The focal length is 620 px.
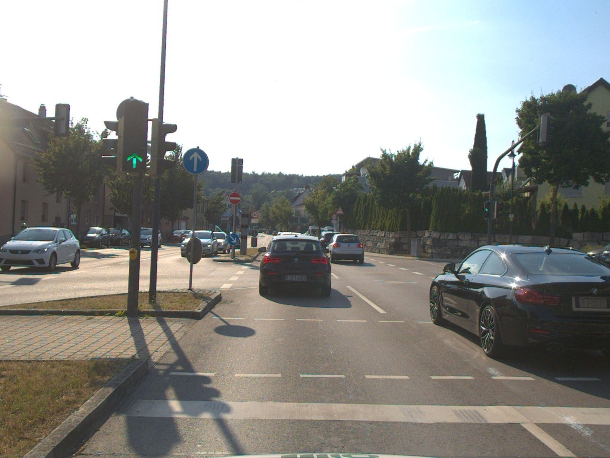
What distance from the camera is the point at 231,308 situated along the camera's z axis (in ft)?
39.5

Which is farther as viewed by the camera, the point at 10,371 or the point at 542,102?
the point at 542,102

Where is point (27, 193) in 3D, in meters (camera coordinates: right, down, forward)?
(-19.99, -2.44, 44.02)

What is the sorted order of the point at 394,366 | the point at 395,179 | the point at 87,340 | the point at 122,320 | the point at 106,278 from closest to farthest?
1. the point at 394,366
2. the point at 87,340
3. the point at 122,320
4. the point at 106,278
5. the point at 395,179

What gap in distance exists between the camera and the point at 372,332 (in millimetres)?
9554

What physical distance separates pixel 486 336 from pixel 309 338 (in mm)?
2497

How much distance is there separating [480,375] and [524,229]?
3381cm

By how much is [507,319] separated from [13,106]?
5173cm

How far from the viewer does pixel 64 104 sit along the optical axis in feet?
88.5

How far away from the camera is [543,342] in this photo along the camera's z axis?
6752mm

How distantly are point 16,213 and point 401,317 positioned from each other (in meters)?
38.3

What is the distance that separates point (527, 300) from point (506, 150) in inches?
1084

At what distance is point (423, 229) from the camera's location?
4567cm

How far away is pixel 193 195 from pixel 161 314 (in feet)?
207

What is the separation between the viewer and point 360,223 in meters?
59.8

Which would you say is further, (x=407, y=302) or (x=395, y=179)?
(x=395, y=179)

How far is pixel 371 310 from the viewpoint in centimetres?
1236

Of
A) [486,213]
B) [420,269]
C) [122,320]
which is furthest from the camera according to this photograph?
[486,213]

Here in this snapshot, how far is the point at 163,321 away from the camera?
1007cm

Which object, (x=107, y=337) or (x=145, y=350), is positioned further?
(x=107, y=337)

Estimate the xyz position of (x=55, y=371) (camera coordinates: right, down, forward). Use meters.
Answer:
(-2.39, 1.30, 5.88)

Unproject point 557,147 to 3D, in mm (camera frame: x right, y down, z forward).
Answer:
(14274, -4390, 34928)

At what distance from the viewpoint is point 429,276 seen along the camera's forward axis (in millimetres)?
22208
